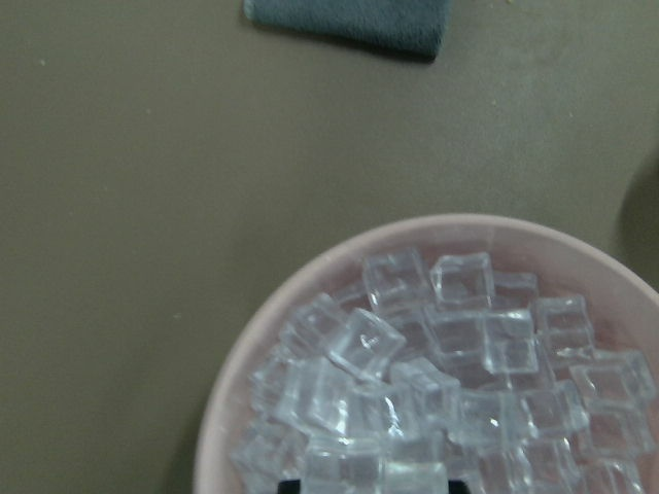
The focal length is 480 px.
Distance of the surface at <129, 130> from the lens? -> 29 cm from the camera.
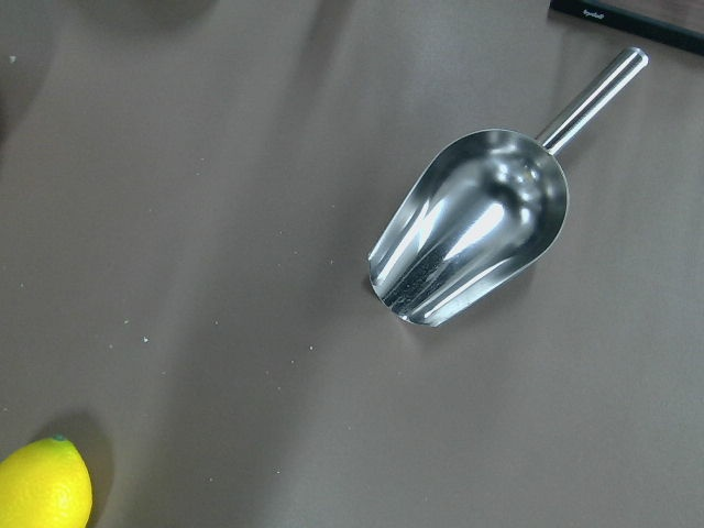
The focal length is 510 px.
Distance of the surface at <303, 286> from the lens? -> 37 cm from the camera.
